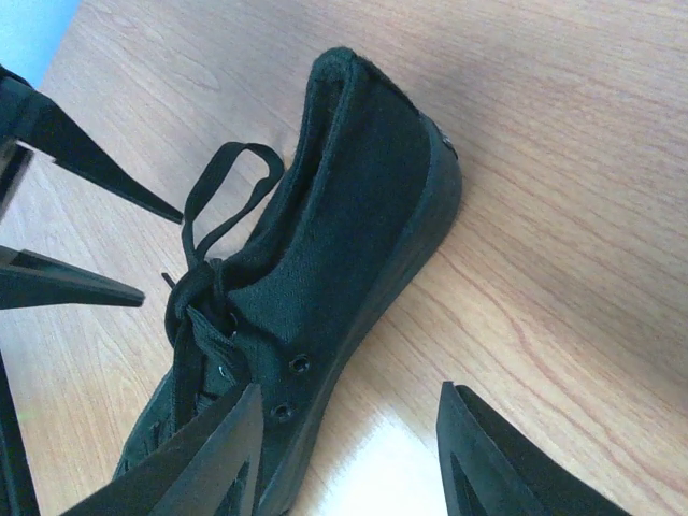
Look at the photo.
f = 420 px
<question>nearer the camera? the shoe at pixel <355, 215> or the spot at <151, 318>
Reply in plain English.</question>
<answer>The nearer one is the shoe at pixel <355, 215>.</answer>
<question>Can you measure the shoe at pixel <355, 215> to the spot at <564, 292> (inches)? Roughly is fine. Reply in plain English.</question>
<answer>It comes to 3 in.</answer>
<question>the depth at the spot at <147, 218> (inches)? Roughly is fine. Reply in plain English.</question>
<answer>About 12 in.</answer>
